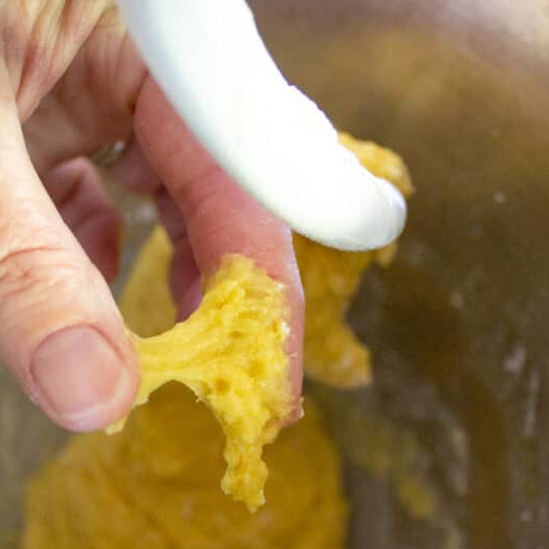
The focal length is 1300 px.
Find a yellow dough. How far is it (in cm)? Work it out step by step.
Location: (231, 366)
Opposite edges: (222, 261), (249, 509)
Apparent span = sqrt((249 - 222)^2 + (509 - 261)^2) = 249 px
Physical span ≈ 4.6 cm
Distance from the camera = focal length * physical span / apparent span = 1300 * 4.6 / 249 = 24.0 cm
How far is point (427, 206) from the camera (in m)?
0.319
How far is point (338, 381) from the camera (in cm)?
33.5
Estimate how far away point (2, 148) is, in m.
0.211
